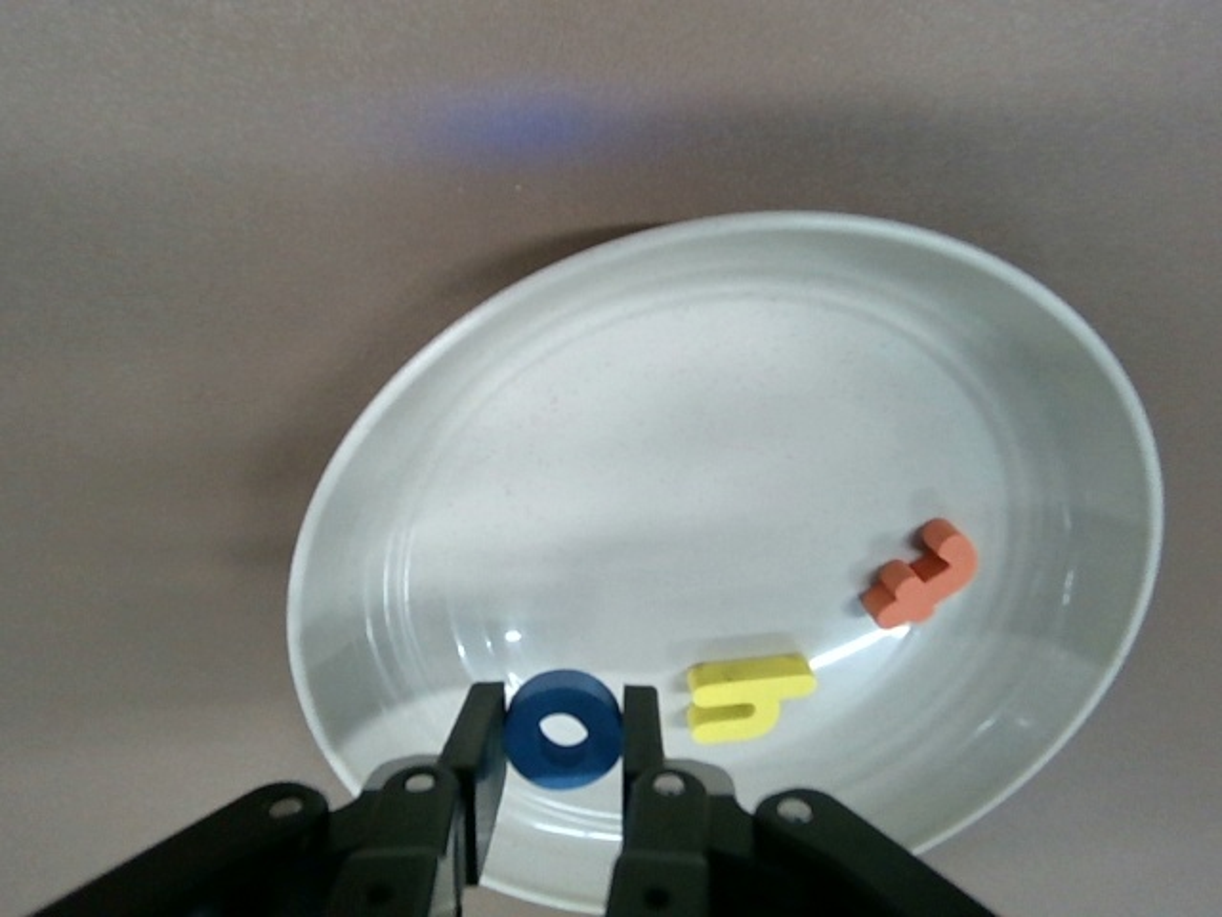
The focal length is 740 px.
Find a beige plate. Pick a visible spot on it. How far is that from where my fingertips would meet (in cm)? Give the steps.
Where the fingertips would meet: pixel (566, 730), depth ≈ 16.4 cm
Beige plate: pixel (766, 384), depth ≈ 16.3 cm
Ahead = object depth - fingertip depth = 16.3 - 16.4 = -0.1 cm
Right of the fingertips ≈ 4.4 cm
Down from the fingertips ≈ -7.7 cm
Straight-line distance = √(ahead² + right² + down²) = √((-0.1)² + 4.4² + (-7.7)²) = 8.9 cm
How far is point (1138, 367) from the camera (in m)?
0.174
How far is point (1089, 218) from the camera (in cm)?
15.6
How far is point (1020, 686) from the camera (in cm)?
19.9
